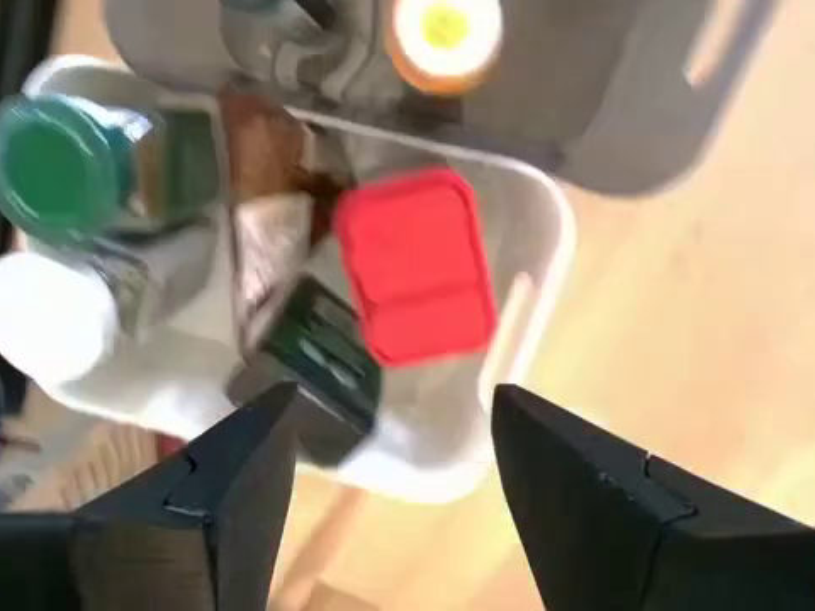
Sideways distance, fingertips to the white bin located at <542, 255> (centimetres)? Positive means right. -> 6.1
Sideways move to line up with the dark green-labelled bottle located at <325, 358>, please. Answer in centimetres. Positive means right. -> -1.8
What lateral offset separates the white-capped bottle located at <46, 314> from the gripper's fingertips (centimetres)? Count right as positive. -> -11.0
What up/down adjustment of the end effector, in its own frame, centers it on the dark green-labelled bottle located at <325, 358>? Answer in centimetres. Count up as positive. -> -4.0
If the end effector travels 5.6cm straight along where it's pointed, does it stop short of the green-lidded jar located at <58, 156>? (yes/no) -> yes
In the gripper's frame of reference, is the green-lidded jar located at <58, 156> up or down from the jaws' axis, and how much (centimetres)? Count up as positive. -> 4.3
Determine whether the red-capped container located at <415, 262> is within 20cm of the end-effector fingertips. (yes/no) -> yes
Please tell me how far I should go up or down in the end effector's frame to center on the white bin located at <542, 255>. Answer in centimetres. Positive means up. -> 0.7
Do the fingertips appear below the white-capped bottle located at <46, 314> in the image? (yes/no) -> yes
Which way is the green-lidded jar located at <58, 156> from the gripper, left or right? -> left
